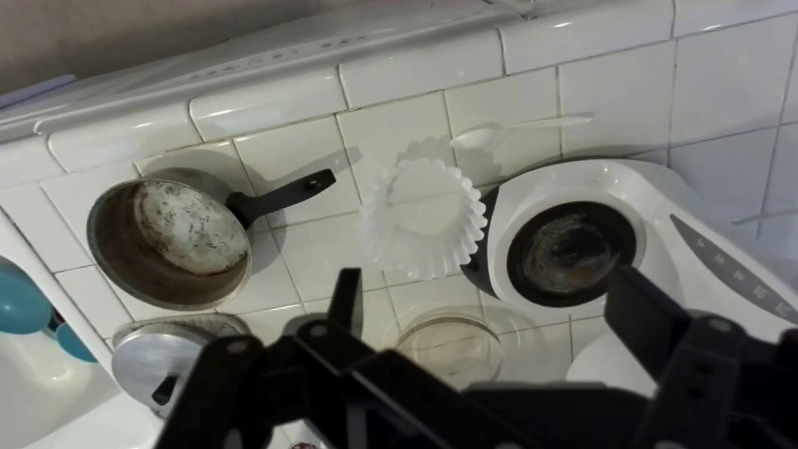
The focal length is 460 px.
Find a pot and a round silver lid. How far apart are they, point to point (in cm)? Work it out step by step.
Pot: pixel (170, 231), depth ≈ 51.9 cm
Round silver lid: pixel (156, 354), depth ≈ 57.7 cm
Difference in the image plane ≈ 16.2 cm
Depth difference = 57.7 − 51.9 = 5.8 cm
Total distance = √(difference in the image plane² + depth difference²) = √(16.2² + 5.8²) = 17.2 cm
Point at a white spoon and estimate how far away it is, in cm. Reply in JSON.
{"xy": [475, 139], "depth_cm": 47.1}
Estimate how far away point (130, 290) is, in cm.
49.6
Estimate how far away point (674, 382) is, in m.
0.088
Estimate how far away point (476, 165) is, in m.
0.489
